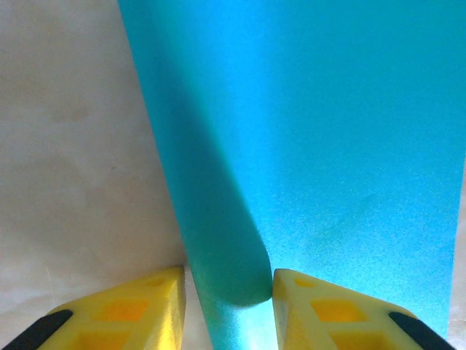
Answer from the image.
Question: Are my finger tips less than 0.025 m off from the teal paper sheet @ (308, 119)? Format: JSON
Answer: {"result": false}

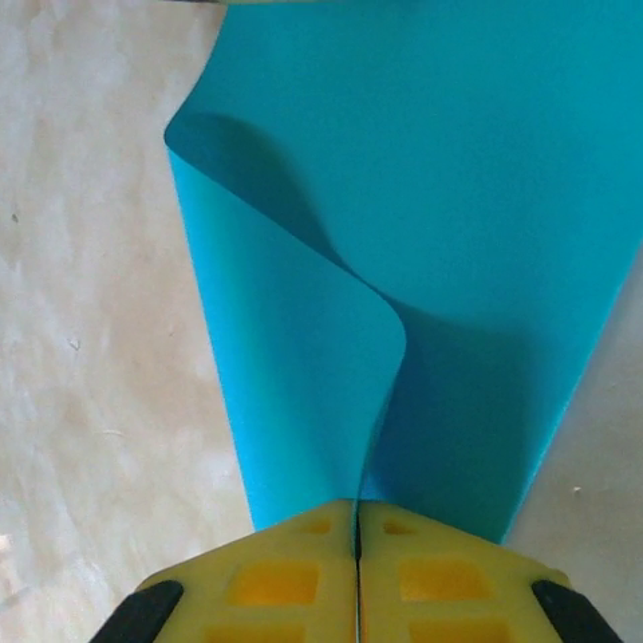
Question: Are my finger tips less than 0.1 m off from the teal paper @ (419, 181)? Format: JSON
Answer: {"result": true}

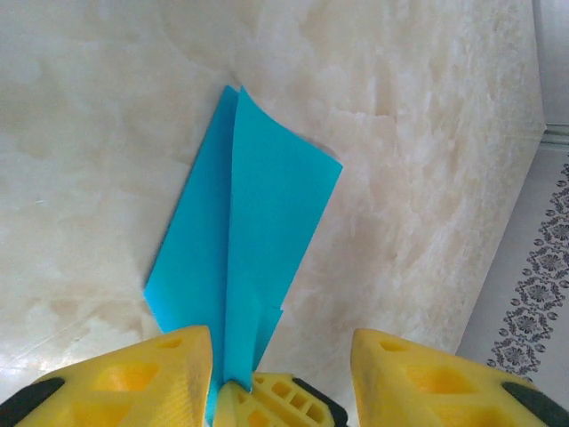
Question: Are my finger tips less than 0.06 m off from the teal paper sheet @ (255, 195)? Format: JSON
Answer: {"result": false}

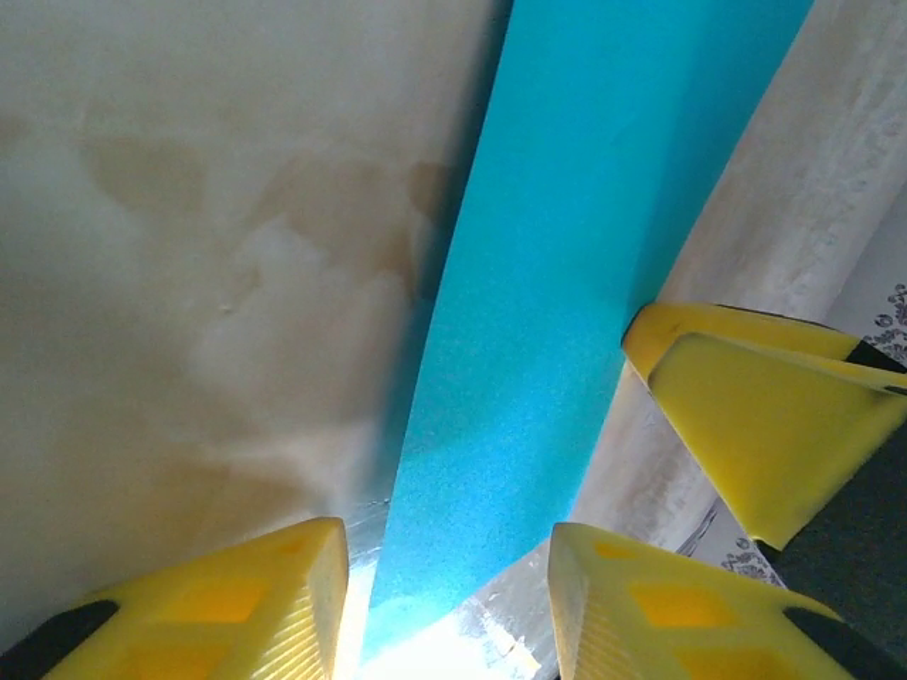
Question: Are my finger tips less than 0.05 m off from the teal paper sheet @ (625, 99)? Format: JSON
Answer: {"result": false}

